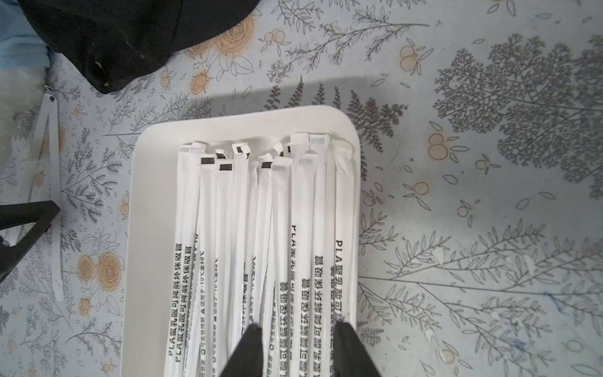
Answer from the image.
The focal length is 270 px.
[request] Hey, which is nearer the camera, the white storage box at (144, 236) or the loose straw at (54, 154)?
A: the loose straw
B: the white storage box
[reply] B
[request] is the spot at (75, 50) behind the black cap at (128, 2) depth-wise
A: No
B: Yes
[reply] B
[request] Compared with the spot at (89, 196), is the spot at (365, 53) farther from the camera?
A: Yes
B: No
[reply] B
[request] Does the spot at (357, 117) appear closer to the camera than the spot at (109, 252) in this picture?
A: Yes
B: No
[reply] A
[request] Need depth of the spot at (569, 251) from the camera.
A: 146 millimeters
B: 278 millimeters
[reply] A
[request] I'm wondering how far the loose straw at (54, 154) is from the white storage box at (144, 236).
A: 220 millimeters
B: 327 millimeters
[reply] A
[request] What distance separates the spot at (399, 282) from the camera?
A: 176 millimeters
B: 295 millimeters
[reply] A
